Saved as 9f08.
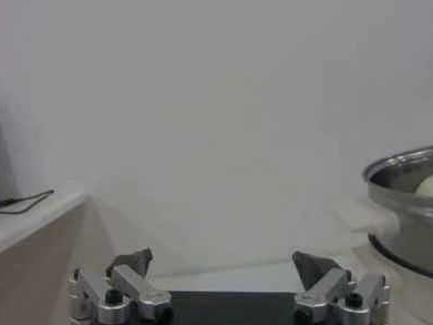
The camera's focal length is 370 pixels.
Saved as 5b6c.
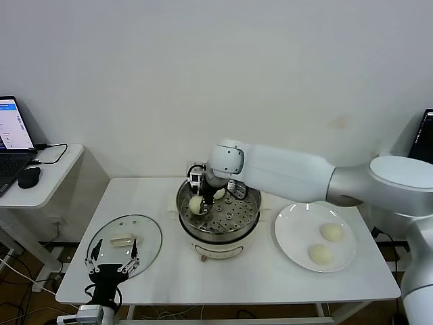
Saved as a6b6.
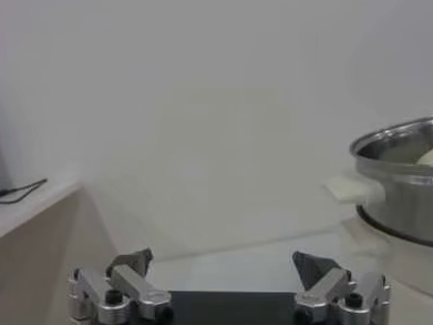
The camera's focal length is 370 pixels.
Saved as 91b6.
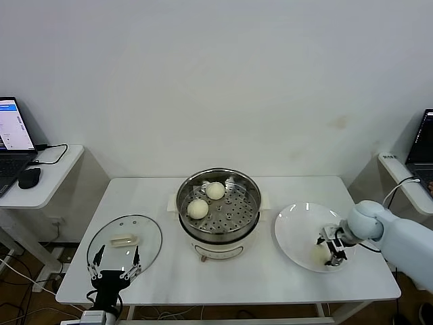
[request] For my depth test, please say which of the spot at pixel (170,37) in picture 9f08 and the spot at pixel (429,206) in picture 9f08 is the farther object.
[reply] the spot at pixel (170,37) in picture 9f08
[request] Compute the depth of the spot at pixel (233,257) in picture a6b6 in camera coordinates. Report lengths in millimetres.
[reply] 706 mm
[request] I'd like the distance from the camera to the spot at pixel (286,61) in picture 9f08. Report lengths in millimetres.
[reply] 671 mm
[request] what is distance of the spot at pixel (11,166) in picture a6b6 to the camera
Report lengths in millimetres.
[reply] 774 mm
